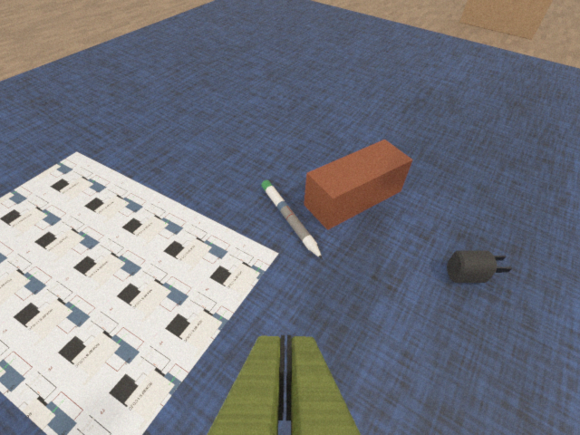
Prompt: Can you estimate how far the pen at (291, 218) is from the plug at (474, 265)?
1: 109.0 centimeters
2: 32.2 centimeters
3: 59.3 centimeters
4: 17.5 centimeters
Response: 4

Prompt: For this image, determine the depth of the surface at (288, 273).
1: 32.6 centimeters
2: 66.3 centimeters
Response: 1

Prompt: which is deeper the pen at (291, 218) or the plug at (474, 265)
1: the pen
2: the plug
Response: 1

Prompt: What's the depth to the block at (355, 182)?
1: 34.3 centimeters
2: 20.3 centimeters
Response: 1

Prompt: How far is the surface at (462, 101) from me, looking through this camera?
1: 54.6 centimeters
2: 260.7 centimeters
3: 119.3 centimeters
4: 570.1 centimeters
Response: 1

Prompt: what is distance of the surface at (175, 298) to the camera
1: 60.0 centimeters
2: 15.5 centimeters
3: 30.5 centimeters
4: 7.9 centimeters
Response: 3

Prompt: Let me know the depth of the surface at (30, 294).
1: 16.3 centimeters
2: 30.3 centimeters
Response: 2

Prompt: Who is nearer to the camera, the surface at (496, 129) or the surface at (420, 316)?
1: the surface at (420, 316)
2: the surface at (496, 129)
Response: 1

